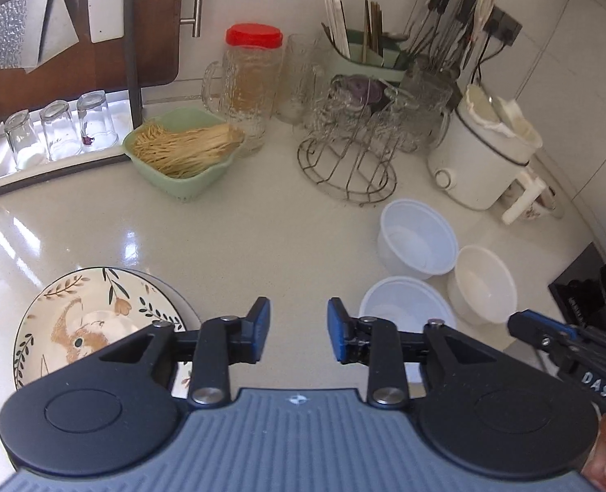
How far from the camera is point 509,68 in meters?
0.69

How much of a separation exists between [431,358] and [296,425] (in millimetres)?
51

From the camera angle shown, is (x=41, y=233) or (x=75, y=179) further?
(x=75, y=179)

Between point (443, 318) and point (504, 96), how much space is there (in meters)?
0.93

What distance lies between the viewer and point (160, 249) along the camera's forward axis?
32.8cm

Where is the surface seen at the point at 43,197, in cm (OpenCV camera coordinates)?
(-37.2, -6.4, 31.8)

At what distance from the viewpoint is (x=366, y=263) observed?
0.38m

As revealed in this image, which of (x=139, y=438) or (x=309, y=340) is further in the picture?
(x=309, y=340)

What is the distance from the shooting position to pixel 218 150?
0.33 m

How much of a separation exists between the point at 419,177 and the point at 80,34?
1.897 ft

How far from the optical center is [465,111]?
16.61 inches

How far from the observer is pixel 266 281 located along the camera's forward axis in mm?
339

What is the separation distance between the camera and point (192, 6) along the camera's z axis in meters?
0.33

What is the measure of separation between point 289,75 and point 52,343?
1.653 feet

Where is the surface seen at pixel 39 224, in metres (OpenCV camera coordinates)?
(-0.351, -0.024, 0.296)

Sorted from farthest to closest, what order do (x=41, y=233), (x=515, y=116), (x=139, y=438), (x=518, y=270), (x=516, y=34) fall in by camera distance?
(x=516, y=34) → (x=518, y=270) → (x=515, y=116) → (x=41, y=233) → (x=139, y=438)

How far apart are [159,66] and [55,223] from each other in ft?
0.89

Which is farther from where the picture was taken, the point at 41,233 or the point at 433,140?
the point at 433,140

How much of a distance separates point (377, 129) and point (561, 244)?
1.806 ft

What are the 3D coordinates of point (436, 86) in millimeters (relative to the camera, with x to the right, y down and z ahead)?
(234, -275, 448)

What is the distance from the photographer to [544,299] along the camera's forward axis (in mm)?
430

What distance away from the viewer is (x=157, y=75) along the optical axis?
37.3cm

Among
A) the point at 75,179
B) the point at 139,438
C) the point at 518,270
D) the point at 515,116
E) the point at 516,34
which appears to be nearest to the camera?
the point at 139,438
